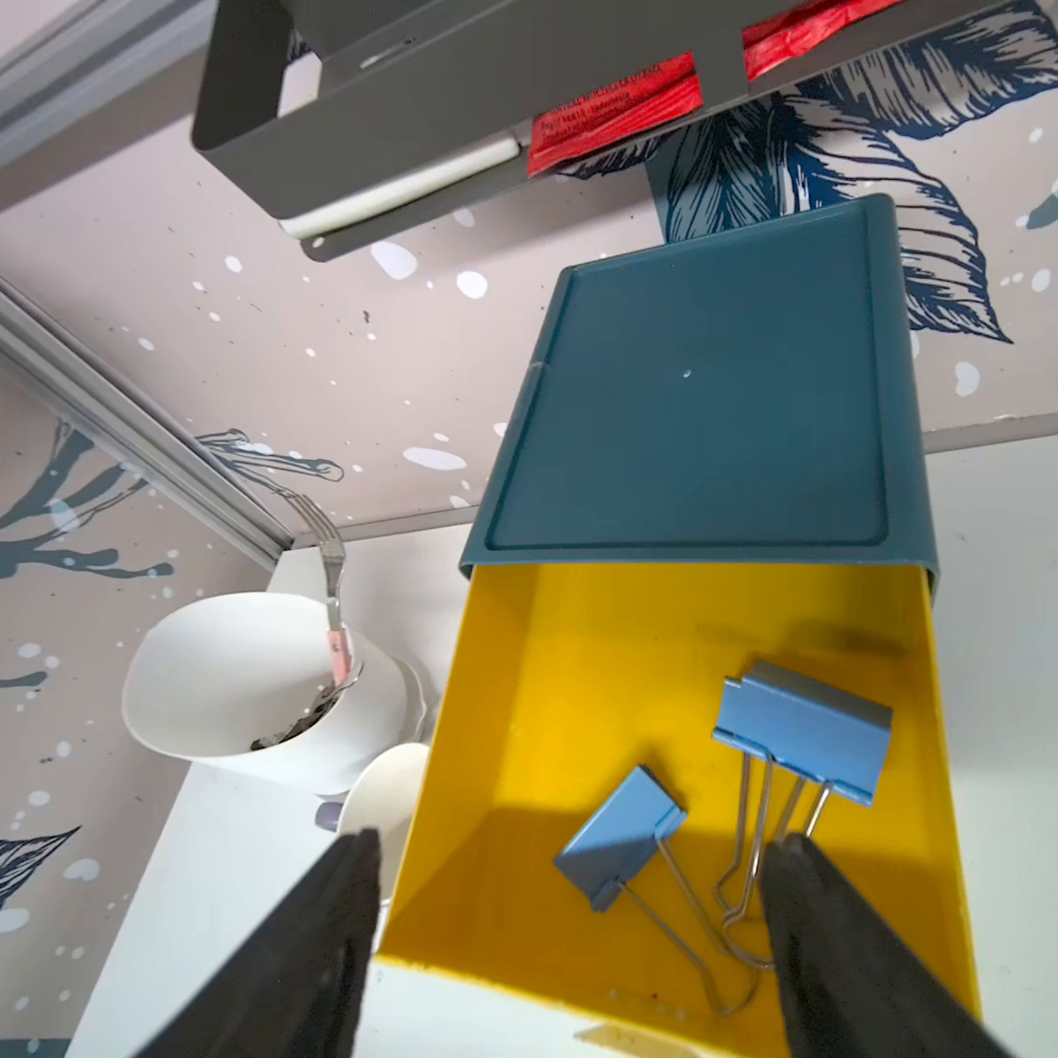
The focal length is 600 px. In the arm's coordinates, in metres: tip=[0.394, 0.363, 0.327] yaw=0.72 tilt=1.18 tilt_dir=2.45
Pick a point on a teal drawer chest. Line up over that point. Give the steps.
Teal drawer chest: at (696, 394)
Going straight down, the gripper lands at: (730, 966)
Offset right in the picture ≈ 0.029 m, ignoring height (the point only appears left of the landing spot because of the viewpoint)
Offset up in the picture ≈ 0.193 m
Picture right, in the arm's axes = (cos(yaw), sin(yaw)) = (cos(0.72), sin(0.72)) = (0.752, 0.659)
Picture up, in the arm's axes = (-sin(yaw), cos(yaw)) = (-0.659, 0.752)
Move = offset right · picture right + offset up · picture up = 0.029 · (0.752, 0.659) + 0.193 · (-0.659, 0.752) = (-0.105, 0.164) m
Target = tip + move = (0.394, 0.363) + (-0.105, 0.164) = (0.289, 0.527) m
Distance to move = √((-0.105)² + 0.164²) = 0.195 m
Lined up before moving (within 0.02 m)? 0.195 ≥ 0.02, so no
